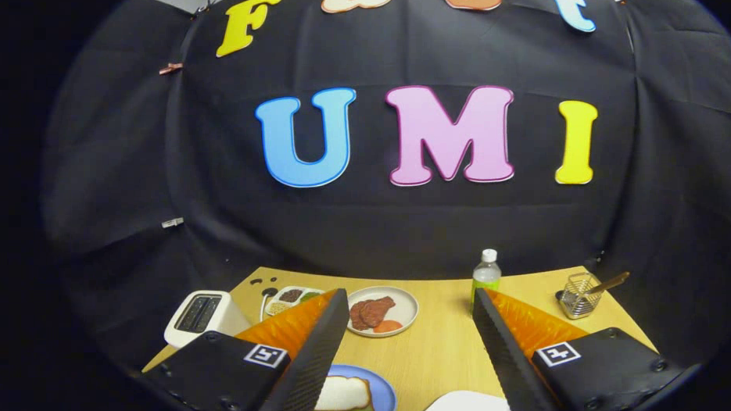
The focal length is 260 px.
(1) What distance separates the bottle near (486, 277) from the camera?
Solution: around 0.451 meters
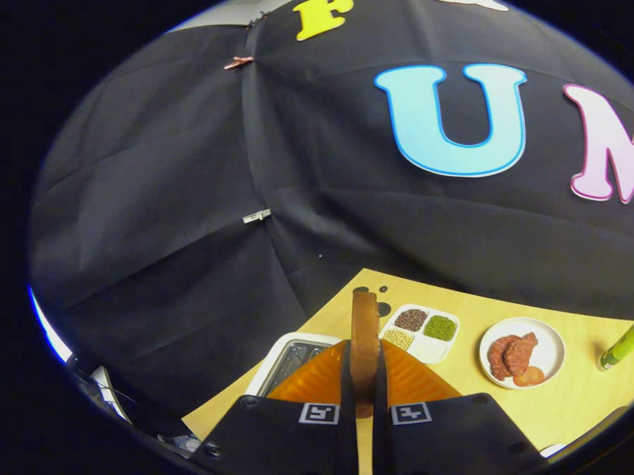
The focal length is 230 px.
(2) What distance separates point (285, 99) from the camera?
Solution: around 0.617 meters
